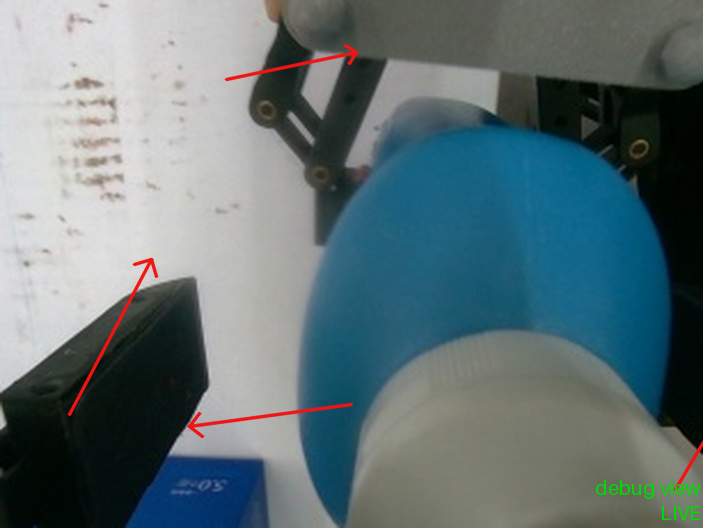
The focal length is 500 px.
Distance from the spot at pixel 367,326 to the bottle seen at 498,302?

about 2.8 cm

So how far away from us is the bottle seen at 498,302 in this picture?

about 6.6 cm

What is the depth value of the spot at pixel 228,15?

about 29.3 cm

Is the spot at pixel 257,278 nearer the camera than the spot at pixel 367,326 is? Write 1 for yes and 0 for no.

0

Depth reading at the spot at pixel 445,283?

about 6.9 cm

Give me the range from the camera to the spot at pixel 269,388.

about 35.2 cm

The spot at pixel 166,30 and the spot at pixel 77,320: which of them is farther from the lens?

the spot at pixel 77,320

